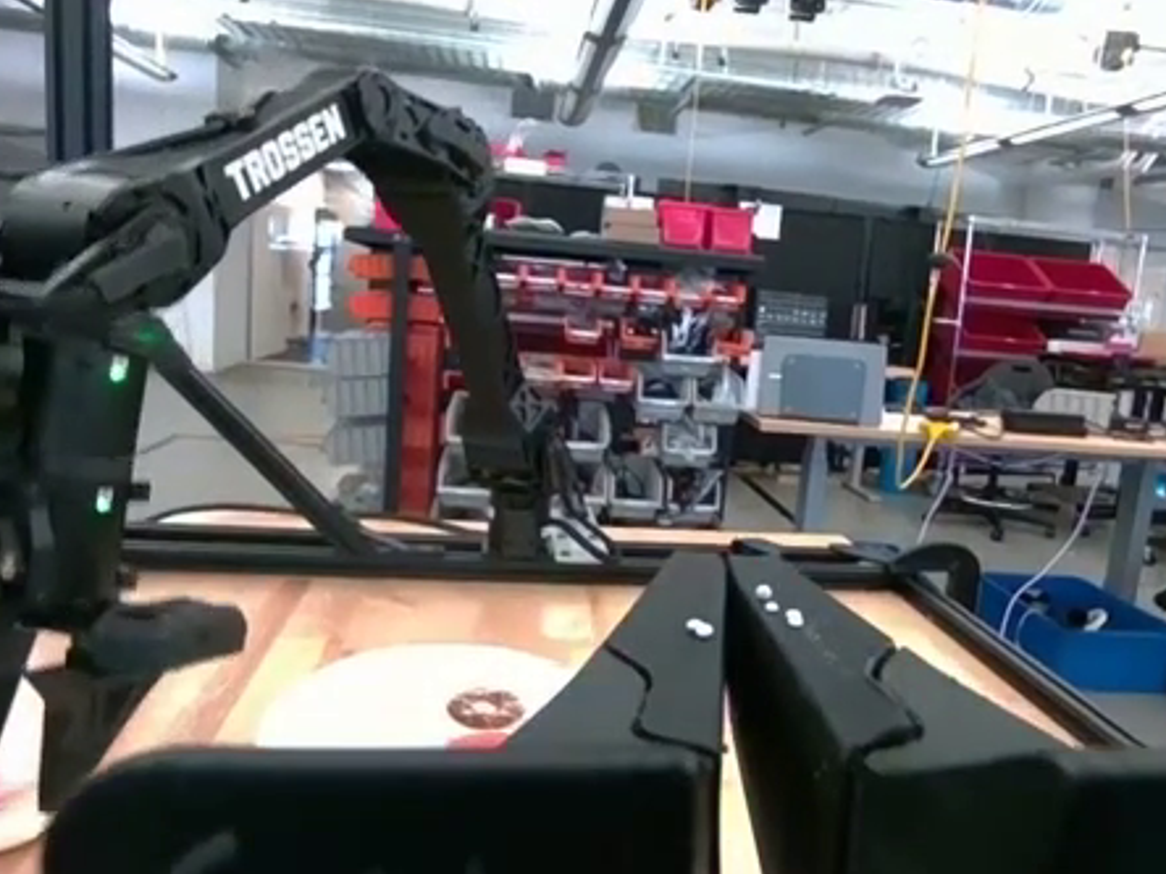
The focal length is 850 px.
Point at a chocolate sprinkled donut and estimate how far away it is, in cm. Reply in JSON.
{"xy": [484, 709], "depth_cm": 48.2}
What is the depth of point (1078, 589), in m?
2.52
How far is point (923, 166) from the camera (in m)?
4.73
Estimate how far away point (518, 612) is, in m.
0.66
